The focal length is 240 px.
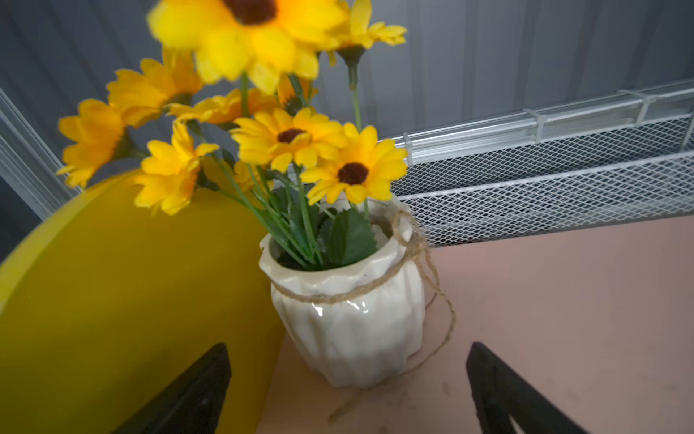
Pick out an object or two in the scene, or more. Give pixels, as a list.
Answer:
- yellow side panel (131,300)

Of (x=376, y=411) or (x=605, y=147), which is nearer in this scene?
(x=376, y=411)

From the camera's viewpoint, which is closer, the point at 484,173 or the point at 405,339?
the point at 405,339

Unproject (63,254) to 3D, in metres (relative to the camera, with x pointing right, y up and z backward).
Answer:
(-0.080, -0.010, -0.069)

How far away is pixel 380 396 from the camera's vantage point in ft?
0.442

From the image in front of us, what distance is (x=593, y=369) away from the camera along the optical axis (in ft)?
0.406

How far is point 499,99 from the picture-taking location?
0.910 feet

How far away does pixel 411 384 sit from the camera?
13.6cm

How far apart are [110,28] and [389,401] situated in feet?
1.371

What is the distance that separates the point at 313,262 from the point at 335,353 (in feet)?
0.147

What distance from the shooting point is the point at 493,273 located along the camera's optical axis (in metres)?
0.184

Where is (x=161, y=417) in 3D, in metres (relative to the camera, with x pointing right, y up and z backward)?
(-0.047, -0.047, -0.061)

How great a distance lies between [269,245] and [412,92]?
0.762ft

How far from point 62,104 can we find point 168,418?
17.10 inches

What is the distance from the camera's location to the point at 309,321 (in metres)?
0.115

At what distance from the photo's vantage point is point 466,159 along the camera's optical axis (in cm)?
28.8

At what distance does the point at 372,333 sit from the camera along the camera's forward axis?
4.59 inches
